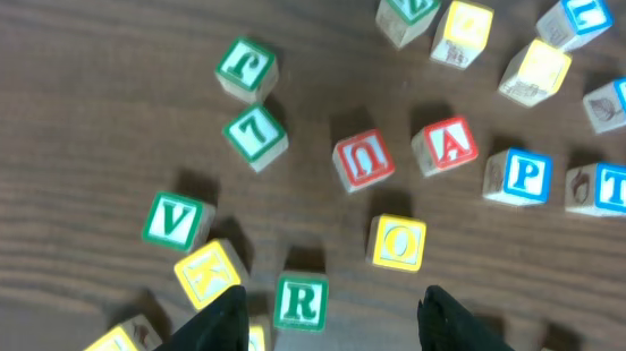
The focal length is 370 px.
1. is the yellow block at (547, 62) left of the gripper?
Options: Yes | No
No
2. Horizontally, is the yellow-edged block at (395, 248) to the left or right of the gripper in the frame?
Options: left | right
right
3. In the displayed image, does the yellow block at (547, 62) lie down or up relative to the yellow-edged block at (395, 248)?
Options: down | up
up
